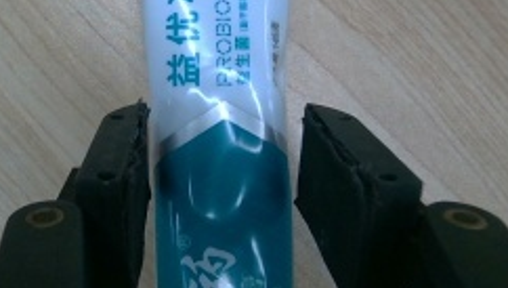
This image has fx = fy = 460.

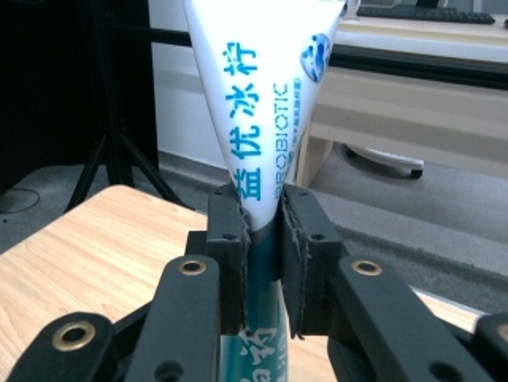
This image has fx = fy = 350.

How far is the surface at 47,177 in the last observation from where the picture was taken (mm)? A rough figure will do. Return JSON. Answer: {"answer_mm": 1547}
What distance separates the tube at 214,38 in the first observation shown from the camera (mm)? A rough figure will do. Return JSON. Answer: {"answer_mm": 90}
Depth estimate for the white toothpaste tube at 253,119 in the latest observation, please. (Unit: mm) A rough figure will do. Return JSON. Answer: {"answer_mm": 84}
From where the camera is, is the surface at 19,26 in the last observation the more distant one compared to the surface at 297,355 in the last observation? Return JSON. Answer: {"answer": true}
